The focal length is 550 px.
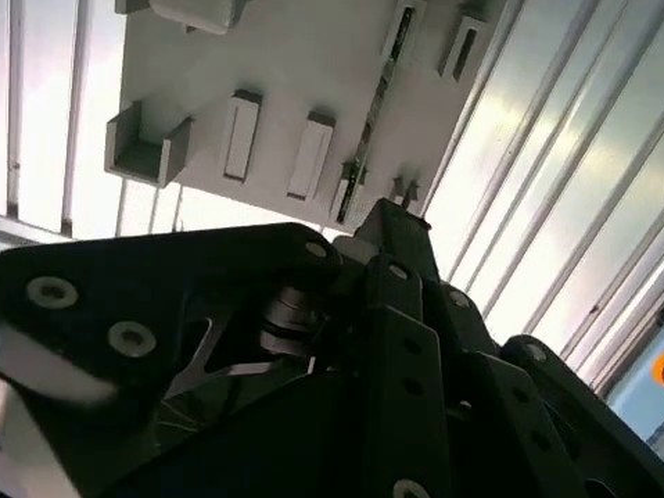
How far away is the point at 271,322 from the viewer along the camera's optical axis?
11.4cm

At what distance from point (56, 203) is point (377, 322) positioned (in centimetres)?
37.4

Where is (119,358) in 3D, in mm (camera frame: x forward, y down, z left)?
(72, 14, 28)

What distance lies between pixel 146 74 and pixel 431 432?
0.324 m

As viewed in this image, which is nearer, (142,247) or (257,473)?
(257,473)

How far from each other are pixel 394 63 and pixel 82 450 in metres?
0.287

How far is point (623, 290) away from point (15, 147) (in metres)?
0.448

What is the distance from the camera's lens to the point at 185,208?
0.399m

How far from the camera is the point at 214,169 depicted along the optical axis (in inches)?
14.60

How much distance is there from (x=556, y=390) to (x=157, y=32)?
0.308m

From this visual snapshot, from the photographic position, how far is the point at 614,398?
16.20 inches

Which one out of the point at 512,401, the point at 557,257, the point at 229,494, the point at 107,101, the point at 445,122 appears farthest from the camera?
the point at 557,257

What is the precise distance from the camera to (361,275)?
0.125 metres

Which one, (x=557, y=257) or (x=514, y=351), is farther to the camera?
(x=557, y=257)

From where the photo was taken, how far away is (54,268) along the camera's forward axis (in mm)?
81

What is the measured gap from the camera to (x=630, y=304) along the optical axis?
1.324ft

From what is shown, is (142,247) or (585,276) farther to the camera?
(585,276)

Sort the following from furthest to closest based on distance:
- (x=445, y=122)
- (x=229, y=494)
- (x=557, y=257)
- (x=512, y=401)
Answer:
(x=557, y=257)
(x=445, y=122)
(x=512, y=401)
(x=229, y=494)

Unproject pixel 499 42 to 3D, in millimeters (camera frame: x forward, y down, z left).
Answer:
(322, -122, -99)

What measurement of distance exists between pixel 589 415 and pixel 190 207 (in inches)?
13.16

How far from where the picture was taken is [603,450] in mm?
102

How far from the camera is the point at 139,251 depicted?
0.092 meters

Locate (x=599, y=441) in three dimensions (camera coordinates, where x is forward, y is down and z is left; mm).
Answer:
(103, 37, -52)
